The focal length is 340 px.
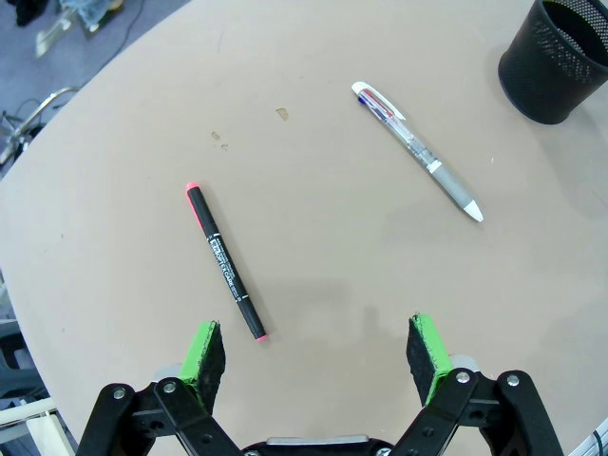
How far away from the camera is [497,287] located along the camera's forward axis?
0.737 feet

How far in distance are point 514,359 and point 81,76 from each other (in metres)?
1.885

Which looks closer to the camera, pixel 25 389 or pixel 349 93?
pixel 349 93

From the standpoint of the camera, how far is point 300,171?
256 millimetres

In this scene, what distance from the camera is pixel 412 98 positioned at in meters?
0.249

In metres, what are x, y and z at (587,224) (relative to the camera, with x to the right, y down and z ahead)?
(0.235, -0.007, 0.216)

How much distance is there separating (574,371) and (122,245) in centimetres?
40.3

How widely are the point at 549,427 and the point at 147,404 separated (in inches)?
4.64

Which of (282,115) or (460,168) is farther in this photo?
(282,115)

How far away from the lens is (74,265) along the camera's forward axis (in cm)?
28.0

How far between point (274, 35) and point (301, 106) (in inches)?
3.21

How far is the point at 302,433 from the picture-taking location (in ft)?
0.766

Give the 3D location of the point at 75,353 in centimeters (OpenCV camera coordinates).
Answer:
(-22.4, 11.9, 27.1)

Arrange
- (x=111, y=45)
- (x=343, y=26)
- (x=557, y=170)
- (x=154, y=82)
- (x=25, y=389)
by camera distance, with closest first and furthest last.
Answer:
(x=557, y=170) < (x=343, y=26) < (x=154, y=82) < (x=25, y=389) < (x=111, y=45)

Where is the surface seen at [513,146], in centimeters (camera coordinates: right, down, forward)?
(16.7, -6.8, 23.3)

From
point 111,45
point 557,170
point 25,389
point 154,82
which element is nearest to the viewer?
point 557,170

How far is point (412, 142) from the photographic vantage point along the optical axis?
0.239 metres

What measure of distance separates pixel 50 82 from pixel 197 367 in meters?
2.015

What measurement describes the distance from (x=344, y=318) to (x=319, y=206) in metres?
0.083

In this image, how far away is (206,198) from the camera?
0.266 m

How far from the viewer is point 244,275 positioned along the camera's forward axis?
0.833 feet

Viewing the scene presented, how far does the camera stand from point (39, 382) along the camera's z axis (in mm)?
755

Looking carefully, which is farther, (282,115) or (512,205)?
(282,115)
